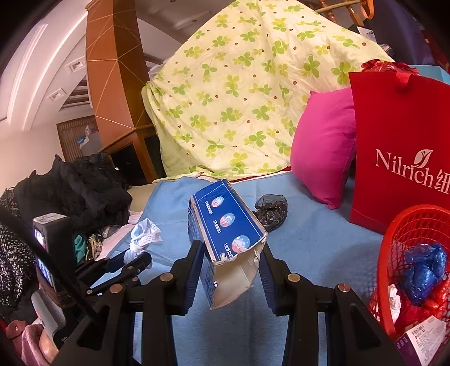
Look at the pink pillow seen at (324, 145). Is the torn blue carton seen at (221, 220) closer to the camera than that, or farther? closer
Toward the torn blue carton seen at (221, 220), does the pink pillow seen at (324, 145) need to move up or down in the image? down
In the robot's view, is the torn blue carton seen at (221, 220) wider than 20 millimeters? Yes or no? Yes
